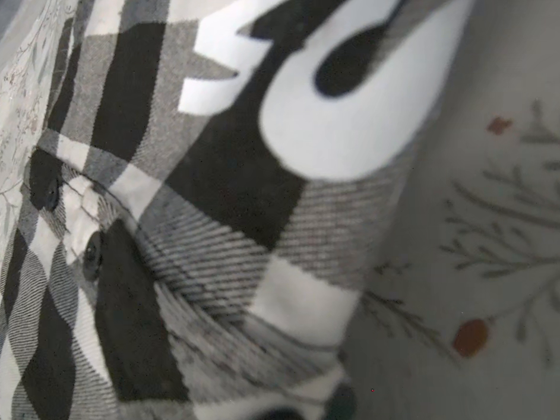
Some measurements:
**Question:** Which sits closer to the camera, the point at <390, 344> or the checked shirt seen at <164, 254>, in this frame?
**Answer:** The checked shirt seen at <164, 254>

